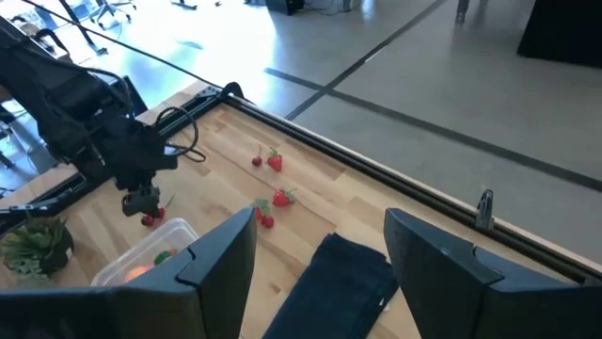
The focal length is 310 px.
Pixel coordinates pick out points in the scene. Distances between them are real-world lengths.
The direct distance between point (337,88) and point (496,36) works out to 1.43 meters.
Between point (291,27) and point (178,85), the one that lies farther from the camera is point (291,27).
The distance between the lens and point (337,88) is 2.40 meters.
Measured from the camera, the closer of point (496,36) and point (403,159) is point (403,159).
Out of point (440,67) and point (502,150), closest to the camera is point (502,150).
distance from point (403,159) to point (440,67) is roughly 1.05 meters
